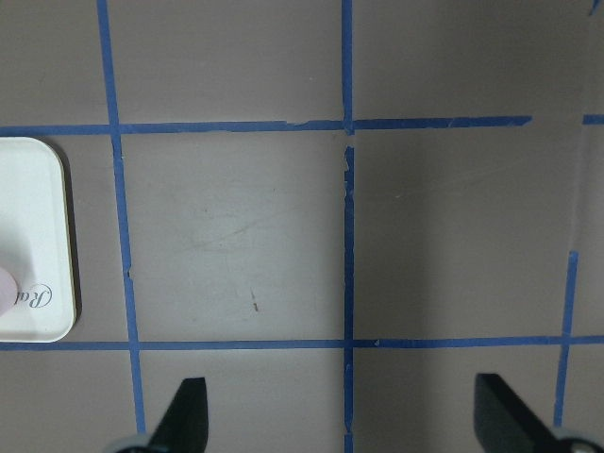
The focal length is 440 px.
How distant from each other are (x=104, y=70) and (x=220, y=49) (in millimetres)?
120

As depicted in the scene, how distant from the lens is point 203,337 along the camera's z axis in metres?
0.493

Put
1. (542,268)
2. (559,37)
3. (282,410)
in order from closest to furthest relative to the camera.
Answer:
1. (559,37)
2. (542,268)
3. (282,410)

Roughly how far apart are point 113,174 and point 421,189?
32.4cm

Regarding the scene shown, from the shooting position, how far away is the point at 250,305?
0.485 m

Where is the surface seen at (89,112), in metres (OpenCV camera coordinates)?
(-0.223, -0.116, 0.448)

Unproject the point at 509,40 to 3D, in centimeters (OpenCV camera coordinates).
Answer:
(20.1, -18.4, 43.0)

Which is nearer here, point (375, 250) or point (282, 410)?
point (375, 250)

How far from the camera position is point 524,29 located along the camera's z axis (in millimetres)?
428

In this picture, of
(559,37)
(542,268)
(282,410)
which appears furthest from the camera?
(282,410)

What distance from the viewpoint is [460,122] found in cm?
44.6

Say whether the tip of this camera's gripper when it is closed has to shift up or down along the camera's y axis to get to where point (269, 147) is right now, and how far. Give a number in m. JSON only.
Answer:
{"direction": "up", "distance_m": 0.139}

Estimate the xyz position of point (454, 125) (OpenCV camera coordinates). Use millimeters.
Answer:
(152, -102, 446)

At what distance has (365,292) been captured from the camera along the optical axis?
48.0cm

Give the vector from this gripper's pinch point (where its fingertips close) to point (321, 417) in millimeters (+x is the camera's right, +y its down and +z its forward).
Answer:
(6, 165, 349)

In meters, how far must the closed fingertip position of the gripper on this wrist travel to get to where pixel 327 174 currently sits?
0.317

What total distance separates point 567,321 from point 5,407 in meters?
0.656

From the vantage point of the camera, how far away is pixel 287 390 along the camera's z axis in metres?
0.503

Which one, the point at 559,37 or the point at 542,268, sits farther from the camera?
the point at 542,268

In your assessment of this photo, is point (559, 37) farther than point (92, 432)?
No

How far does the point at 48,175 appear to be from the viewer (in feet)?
1.503

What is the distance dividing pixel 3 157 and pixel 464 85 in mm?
482

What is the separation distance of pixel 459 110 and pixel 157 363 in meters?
0.430

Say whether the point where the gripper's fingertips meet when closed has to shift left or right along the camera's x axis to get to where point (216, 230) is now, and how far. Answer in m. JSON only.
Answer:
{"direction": "left", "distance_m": 0.108}

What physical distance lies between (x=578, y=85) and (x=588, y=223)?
0.143m

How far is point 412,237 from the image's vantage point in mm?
468

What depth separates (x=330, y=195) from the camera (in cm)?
46.1
